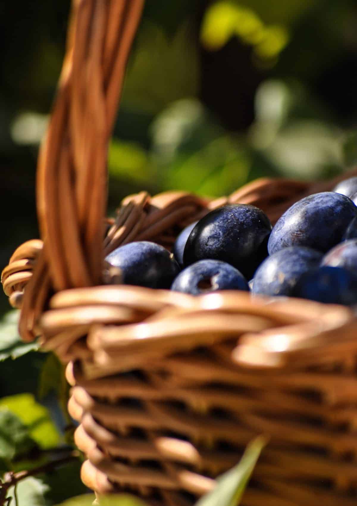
How far away does the dark blue plum located at (231,237) sit from the point where this was shot?
Roughly 39.9 centimeters
Which is closer to where the photo was taken from, point (240,249) or point (321,430)?
Point (321,430)
Depth to point (89,26), please.
Roughly 34.2 centimeters
Tell me the distance from the viewpoint to point (77,241).
Roughly 34.6 centimeters
